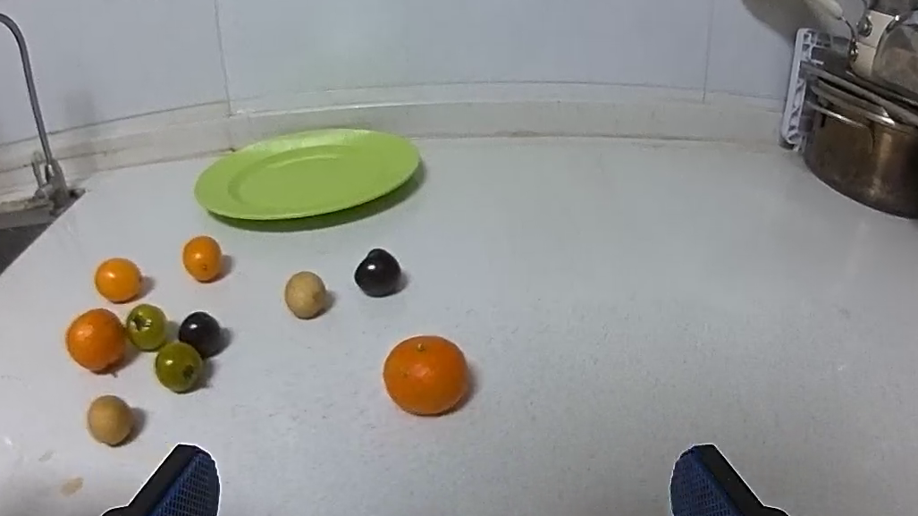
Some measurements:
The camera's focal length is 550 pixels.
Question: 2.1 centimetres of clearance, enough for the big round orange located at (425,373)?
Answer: nope

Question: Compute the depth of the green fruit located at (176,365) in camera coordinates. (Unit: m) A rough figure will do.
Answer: 0.27 metres.

